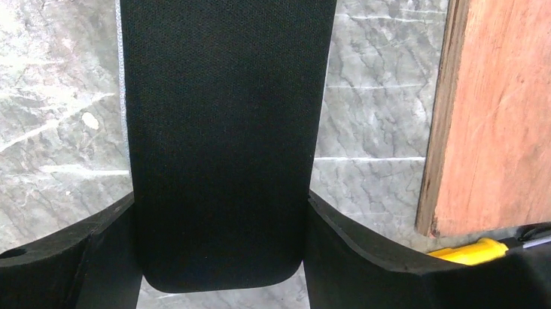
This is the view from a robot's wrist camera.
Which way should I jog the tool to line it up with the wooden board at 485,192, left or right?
Right, judging by the image.

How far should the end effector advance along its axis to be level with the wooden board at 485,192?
Roughly 2.5 cm ahead of the tips.

